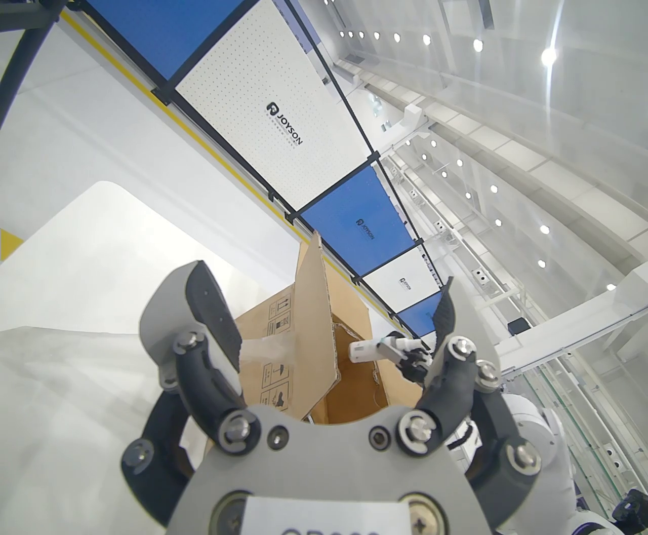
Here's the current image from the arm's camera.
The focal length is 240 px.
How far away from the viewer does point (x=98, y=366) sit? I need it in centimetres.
26.5
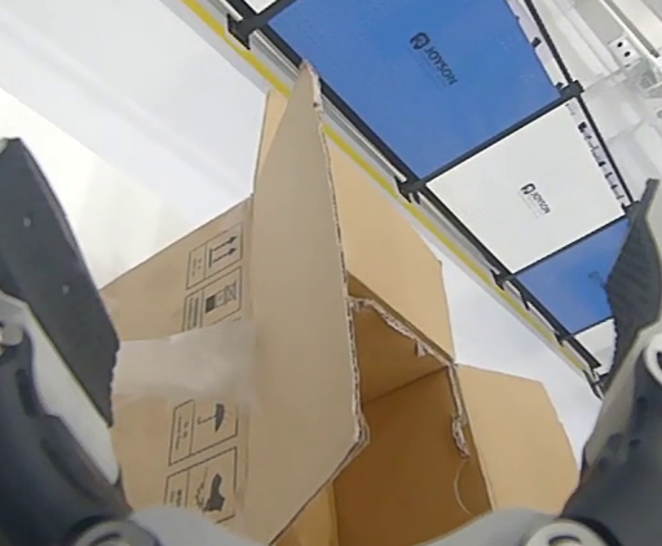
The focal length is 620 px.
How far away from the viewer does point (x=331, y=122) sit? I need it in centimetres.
301.2
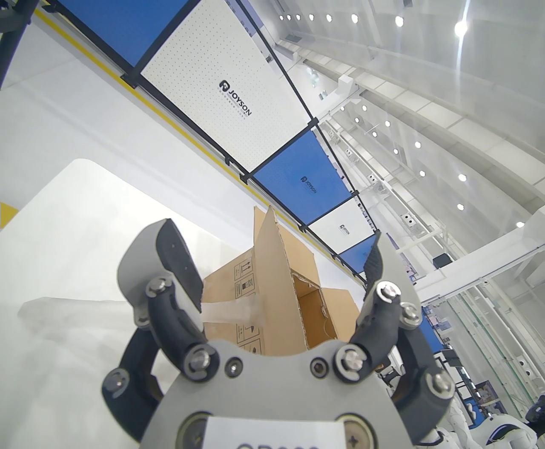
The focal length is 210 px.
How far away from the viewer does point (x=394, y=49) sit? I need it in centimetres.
730.4
